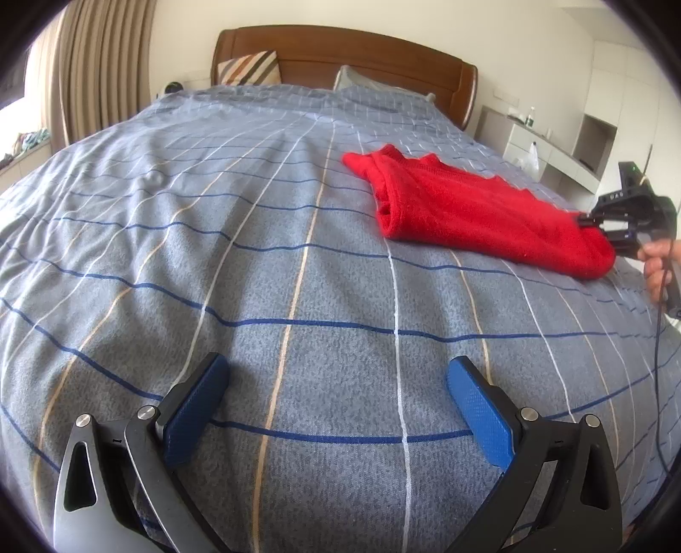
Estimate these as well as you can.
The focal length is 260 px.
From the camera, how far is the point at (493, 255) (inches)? Roughly 7.0 inches
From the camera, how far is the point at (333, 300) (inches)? Roughly 4.6 inches
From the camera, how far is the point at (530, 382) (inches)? Roughly 3.8 inches
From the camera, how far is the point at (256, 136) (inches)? Roughly 13.7 inches
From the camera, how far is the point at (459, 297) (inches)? Roughly 5.3 inches
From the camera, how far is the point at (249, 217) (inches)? Roughly 6.5 inches
